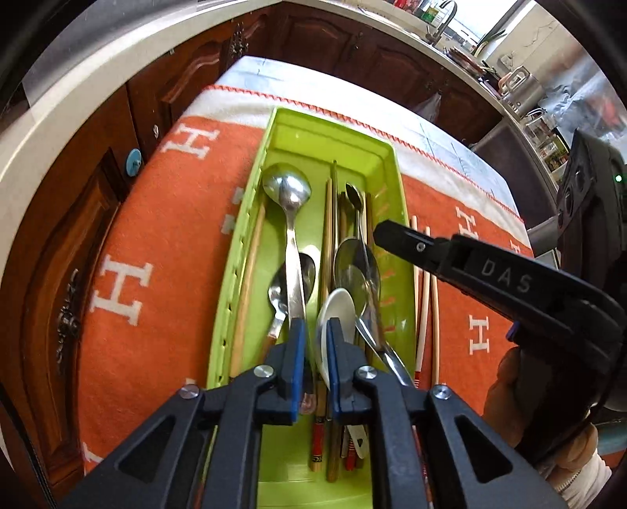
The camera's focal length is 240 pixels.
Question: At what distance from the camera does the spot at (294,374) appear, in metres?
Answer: It's roughly 0.079m from the lens.

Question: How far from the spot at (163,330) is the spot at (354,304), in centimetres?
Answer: Just about 12.9cm.

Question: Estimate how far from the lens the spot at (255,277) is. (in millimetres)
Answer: Close to 163mm.

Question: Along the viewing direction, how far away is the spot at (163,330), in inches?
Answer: Around 5.2in.

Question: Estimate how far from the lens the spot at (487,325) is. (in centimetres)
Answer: Around 23.1cm.

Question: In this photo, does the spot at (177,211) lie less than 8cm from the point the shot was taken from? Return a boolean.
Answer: false

